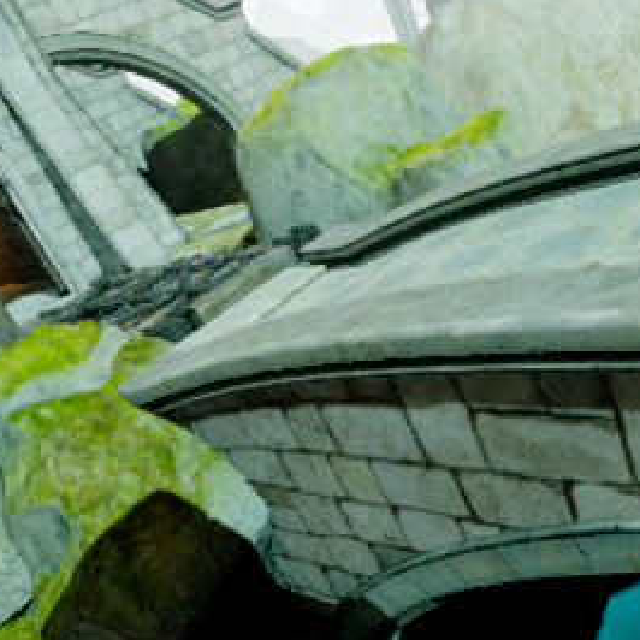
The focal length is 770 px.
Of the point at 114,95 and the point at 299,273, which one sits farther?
the point at 114,95

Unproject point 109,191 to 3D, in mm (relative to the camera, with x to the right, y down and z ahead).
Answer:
(-3459, -2078, 14514)

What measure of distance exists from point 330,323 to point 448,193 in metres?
3.11

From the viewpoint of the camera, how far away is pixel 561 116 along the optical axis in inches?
1641

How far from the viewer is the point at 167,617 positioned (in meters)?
6.58

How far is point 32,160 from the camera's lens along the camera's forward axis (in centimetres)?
1443

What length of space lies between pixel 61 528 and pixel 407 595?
10.4 feet

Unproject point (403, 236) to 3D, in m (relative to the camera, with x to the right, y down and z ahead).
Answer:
(0.98, -0.89, 8.80)

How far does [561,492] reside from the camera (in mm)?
4641

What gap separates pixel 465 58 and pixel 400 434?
40.9 metres

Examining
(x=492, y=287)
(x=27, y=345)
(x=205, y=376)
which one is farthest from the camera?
(x=27, y=345)

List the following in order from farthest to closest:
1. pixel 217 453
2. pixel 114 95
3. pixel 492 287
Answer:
pixel 114 95 → pixel 217 453 → pixel 492 287

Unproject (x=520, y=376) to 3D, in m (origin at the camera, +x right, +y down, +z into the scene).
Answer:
(1.18, 0.33, 4.37)

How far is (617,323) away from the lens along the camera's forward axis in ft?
11.7

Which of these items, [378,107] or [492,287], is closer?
[492,287]

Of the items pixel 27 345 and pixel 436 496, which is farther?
pixel 27 345

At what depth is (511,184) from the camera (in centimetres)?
740

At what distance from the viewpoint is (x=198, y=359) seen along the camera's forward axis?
264 inches

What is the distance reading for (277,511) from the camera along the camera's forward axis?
24.2 feet

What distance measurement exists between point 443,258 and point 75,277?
368 inches

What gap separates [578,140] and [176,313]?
16.8ft

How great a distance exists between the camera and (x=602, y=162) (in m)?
6.64

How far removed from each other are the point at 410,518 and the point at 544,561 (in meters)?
1.23
